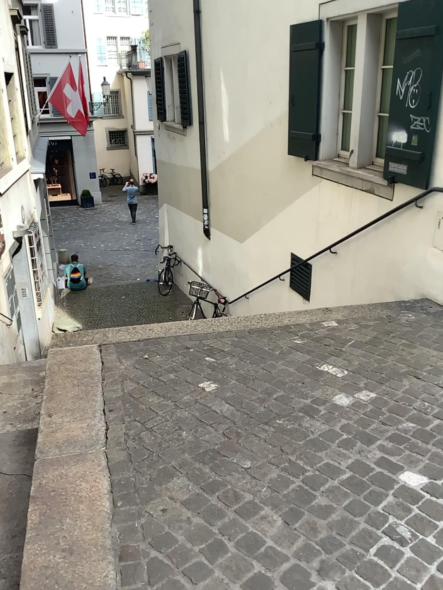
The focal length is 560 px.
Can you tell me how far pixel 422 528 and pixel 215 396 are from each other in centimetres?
131

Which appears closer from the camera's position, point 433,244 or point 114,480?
point 114,480

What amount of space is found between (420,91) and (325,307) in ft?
5.95

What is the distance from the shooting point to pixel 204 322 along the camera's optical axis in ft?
13.7

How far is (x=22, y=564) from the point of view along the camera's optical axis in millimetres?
1994

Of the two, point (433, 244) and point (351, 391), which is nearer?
point (351, 391)

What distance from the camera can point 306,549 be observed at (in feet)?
6.54

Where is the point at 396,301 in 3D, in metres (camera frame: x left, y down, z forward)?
(-1.40, 0.06, 4.48)

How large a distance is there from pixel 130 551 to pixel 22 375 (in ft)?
10.5

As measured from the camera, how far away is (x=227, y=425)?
2787 millimetres

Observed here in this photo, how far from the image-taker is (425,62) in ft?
13.8

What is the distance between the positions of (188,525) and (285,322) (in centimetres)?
217

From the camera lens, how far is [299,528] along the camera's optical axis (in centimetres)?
209

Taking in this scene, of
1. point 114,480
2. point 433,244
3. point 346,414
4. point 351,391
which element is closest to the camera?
point 114,480

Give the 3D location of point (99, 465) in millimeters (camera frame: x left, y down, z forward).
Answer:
(551, 765, 2509)

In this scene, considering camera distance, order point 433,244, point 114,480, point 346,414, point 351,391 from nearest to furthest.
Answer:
point 114,480 → point 346,414 → point 351,391 → point 433,244

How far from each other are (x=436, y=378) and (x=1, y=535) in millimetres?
2419

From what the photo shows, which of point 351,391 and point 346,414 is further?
point 351,391

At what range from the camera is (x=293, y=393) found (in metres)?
3.07

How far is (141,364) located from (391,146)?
2776 millimetres

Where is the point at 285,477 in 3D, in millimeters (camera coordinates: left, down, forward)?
(-274, 779, 2372)

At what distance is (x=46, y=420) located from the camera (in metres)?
2.93

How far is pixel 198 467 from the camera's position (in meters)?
2.46
